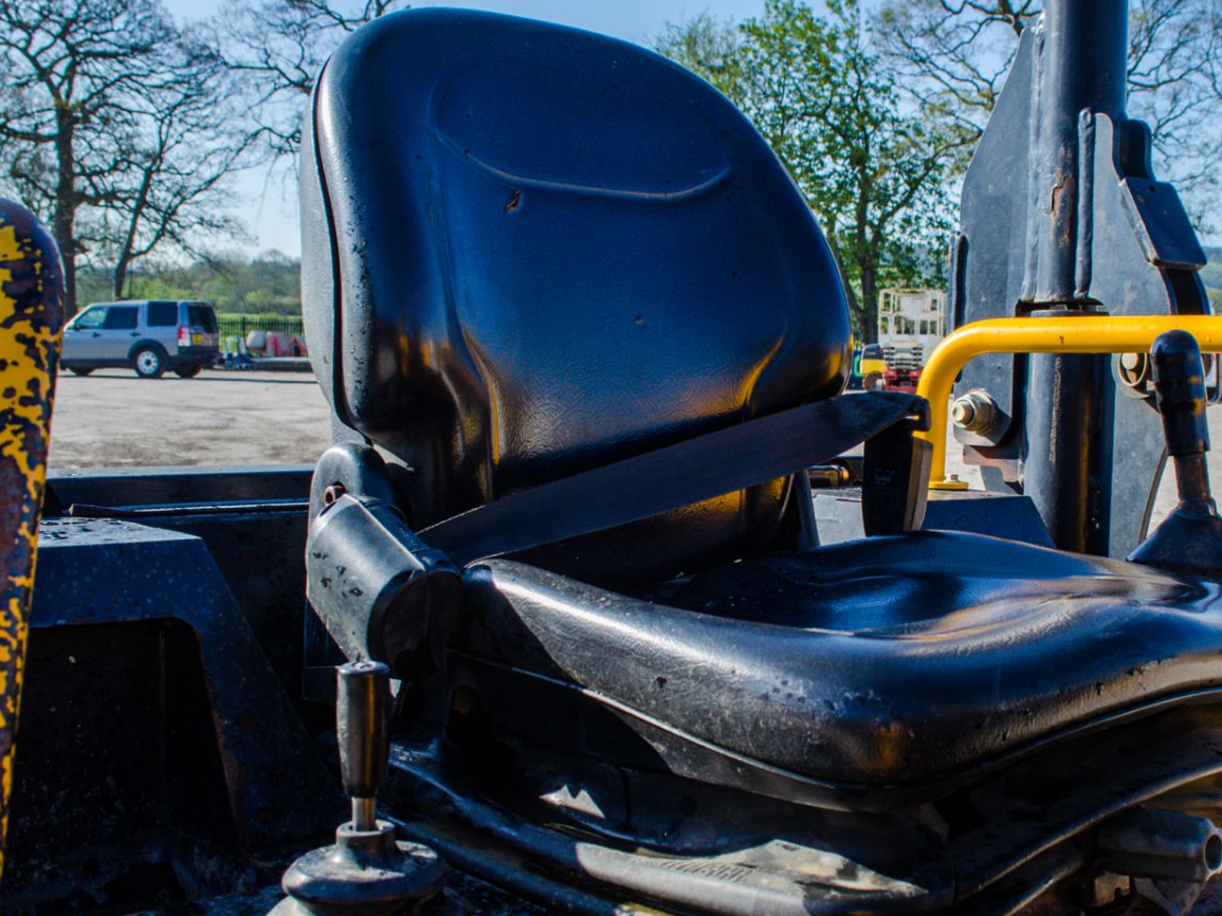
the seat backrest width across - 1.4 feet.
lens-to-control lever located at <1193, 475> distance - 4.8 feet.
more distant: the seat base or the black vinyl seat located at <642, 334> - The black vinyl seat.
